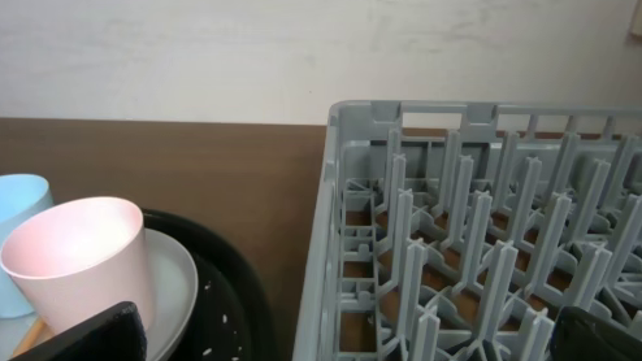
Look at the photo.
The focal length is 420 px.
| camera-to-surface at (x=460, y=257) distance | 35.1 centimeters |
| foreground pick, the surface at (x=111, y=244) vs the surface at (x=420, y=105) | the surface at (x=111, y=244) |
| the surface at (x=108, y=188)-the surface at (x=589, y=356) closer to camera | the surface at (x=589, y=356) |
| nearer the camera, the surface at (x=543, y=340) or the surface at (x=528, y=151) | the surface at (x=543, y=340) |
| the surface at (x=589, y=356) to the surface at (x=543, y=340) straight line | 13.2 centimeters |
